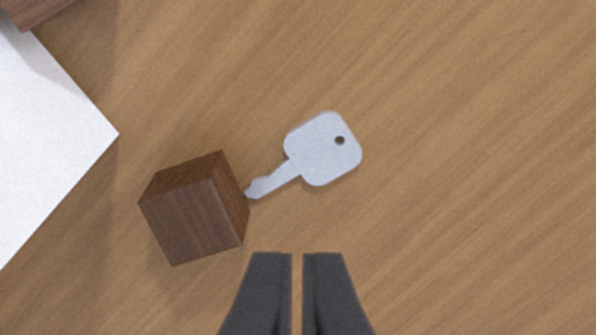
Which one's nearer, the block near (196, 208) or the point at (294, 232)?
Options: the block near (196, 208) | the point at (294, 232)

the block near (196, 208)

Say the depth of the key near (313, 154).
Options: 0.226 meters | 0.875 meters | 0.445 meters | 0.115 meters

0.226 meters

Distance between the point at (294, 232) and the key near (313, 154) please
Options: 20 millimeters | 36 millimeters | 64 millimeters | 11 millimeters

36 millimeters

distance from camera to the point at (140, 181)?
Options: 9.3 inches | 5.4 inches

9.3 inches

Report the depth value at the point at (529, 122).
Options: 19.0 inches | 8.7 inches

8.7 inches

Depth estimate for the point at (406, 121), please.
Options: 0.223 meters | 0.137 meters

0.223 meters

